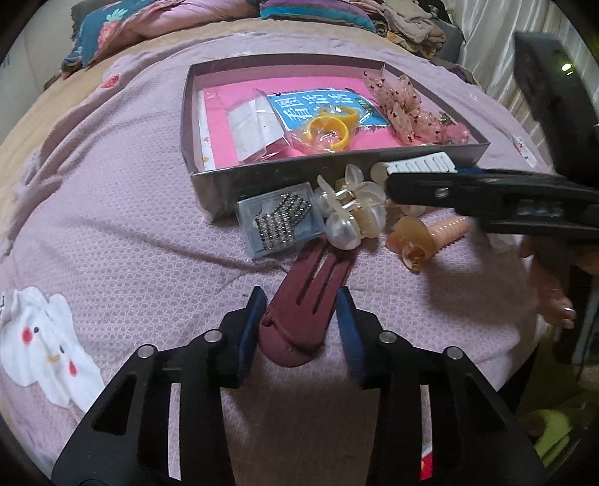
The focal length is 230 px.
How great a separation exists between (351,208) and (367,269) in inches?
1.51

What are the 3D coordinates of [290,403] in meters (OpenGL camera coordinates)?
(-0.004, -0.080, -0.092)

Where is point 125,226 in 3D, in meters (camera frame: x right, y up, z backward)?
(-0.117, 0.008, -0.123)

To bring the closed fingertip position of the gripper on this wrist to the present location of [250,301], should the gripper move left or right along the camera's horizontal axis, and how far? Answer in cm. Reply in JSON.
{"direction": "left", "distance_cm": 2.3}

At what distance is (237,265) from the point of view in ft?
0.410

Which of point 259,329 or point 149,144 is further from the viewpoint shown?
point 149,144

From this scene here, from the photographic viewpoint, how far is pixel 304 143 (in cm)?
17.1

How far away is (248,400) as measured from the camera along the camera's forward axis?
0.090 m

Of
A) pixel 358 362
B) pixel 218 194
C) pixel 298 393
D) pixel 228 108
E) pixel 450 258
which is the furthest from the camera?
pixel 228 108

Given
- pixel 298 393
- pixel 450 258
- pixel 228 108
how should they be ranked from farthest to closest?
pixel 228 108 > pixel 450 258 > pixel 298 393

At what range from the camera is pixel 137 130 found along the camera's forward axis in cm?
17.4

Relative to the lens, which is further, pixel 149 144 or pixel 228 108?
pixel 228 108

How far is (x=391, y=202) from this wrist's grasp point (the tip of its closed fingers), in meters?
0.084

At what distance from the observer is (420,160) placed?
143 mm

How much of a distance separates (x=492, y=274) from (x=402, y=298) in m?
0.099

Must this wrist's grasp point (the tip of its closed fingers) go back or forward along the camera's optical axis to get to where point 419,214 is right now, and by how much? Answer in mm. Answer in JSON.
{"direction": "forward", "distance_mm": 29}

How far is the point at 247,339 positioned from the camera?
0.082 meters

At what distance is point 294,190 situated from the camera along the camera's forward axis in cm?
12.5

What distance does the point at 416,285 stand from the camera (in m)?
0.130

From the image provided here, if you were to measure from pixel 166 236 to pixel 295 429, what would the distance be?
0.428 ft

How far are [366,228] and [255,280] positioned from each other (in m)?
0.068

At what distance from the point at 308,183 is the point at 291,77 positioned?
0.767ft

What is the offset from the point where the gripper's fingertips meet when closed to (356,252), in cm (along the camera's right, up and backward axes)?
(3.5, 2.6, -0.7)

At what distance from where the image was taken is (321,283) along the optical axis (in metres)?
0.120

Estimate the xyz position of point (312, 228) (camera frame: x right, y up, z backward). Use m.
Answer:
(0.007, 0.006, -0.124)

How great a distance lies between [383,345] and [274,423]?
6.8cm

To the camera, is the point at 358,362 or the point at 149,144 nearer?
the point at 358,362
